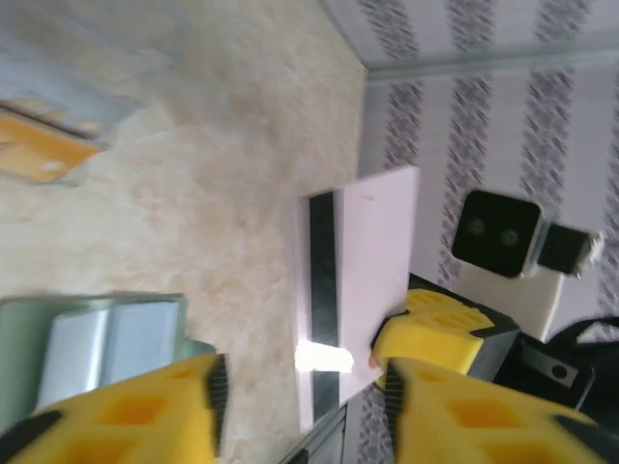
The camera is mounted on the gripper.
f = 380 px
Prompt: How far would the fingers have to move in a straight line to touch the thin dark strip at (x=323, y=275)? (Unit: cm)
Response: The thin dark strip at (x=323, y=275) is 3.0 cm away.

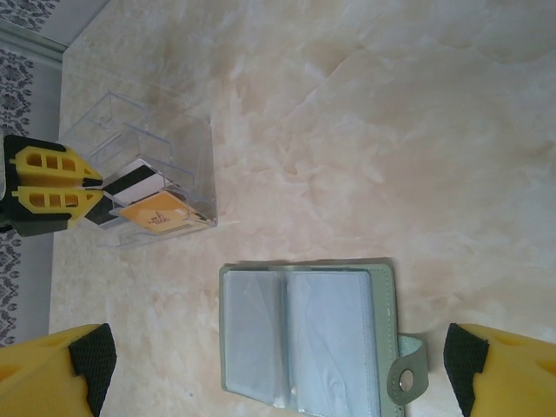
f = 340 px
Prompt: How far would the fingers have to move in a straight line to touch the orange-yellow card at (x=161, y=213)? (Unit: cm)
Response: The orange-yellow card at (x=161, y=213) is 25.4 cm away.

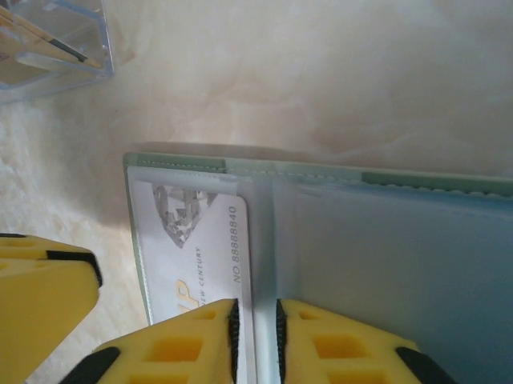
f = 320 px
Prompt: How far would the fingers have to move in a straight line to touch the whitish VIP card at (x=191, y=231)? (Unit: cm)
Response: The whitish VIP card at (x=191, y=231) is 4.1 cm away.

